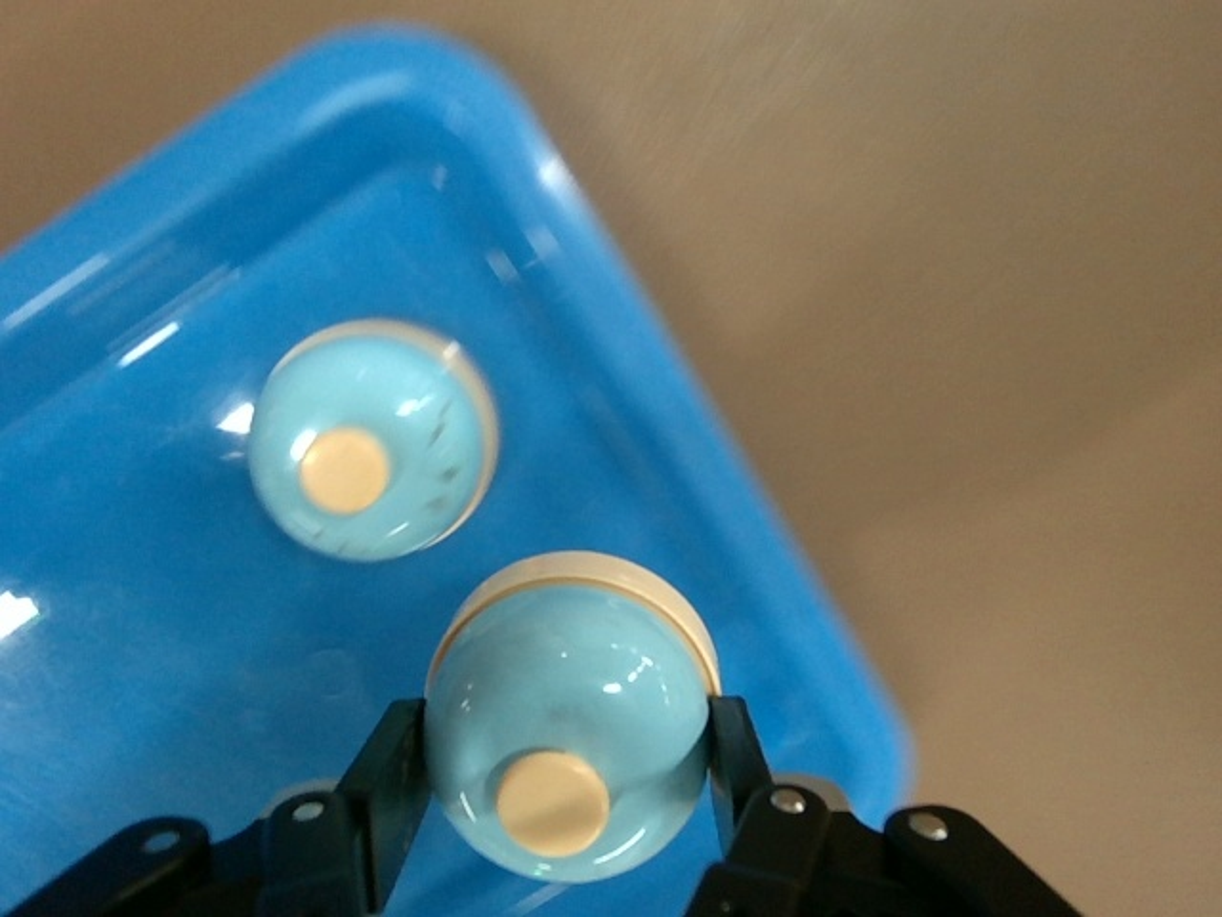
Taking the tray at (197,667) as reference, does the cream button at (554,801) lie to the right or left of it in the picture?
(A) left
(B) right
B

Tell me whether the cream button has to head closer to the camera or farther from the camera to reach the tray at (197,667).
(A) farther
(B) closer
A

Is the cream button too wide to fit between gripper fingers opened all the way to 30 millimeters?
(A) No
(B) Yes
A

